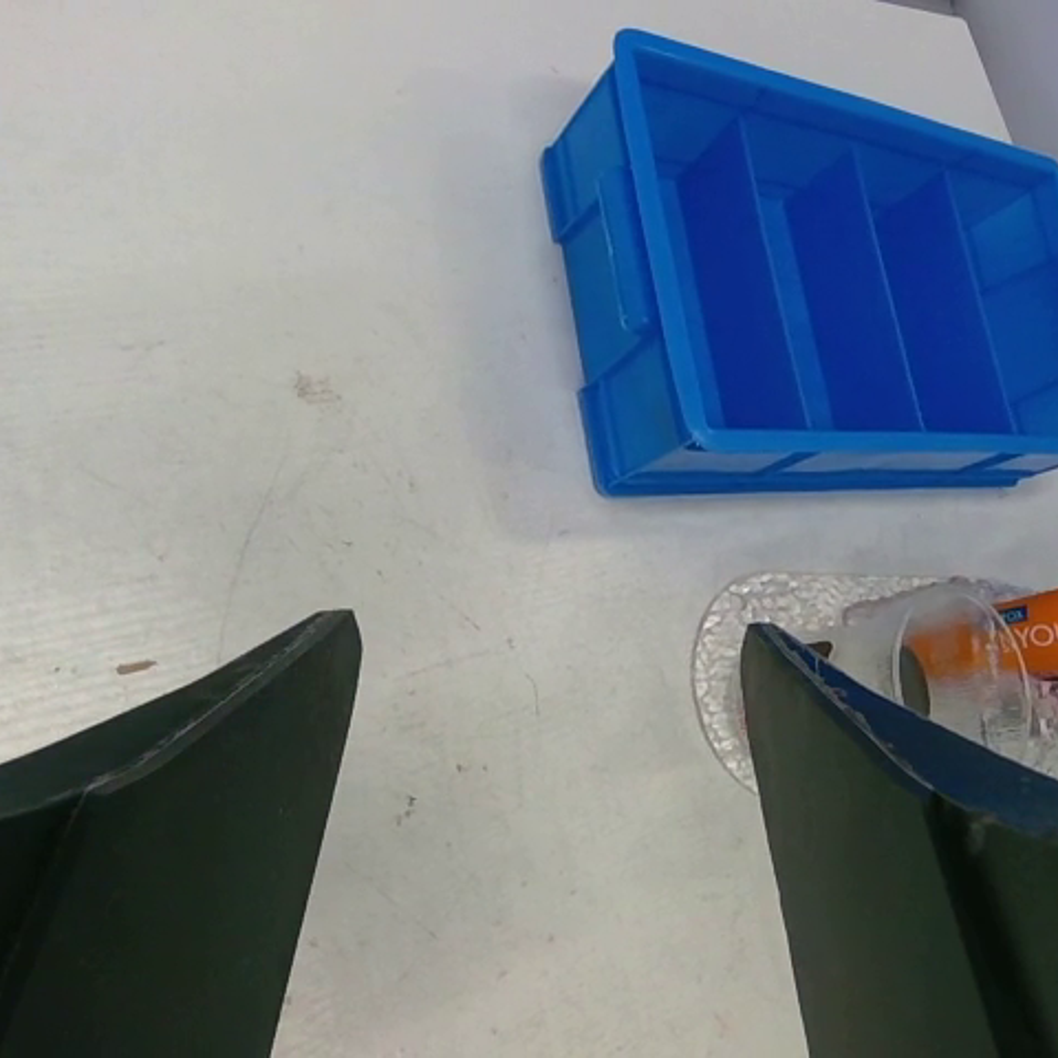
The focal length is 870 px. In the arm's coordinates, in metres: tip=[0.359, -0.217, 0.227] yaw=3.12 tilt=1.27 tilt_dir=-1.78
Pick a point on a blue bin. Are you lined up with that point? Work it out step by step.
Blue bin: pixel (832, 287)
Going straight down, the gripper lands at: (286, 740)
Offset right in the image ≈ 0.266 m
Offset up in the image ≈ 0.268 m
Image right, in the arm's axes = (cos(yaw), sin(yaw)) = (cos(3.12), sin(3.12)) = (-1.000, 0.022)
Image up, in the arm's axes = (-sin(yaw), cos(yaw)) = (-0.022, -1.000)
Move = offset right × image right + offset up × image up = 0.266 × (-1.000, 0.022) + 0.268 × (-0.022, -1.000) = (-0.272, -0.262) m
New position = tip + move = (0.359, -0.217) + (-0.272, -0.262) = (0.087, -0.479) m
Length of the move = √((-0.272)² + (-0.262)²) = 0.378 m
Lined up (within 0.02 m)? 0.378 ≥ 0.02, so no
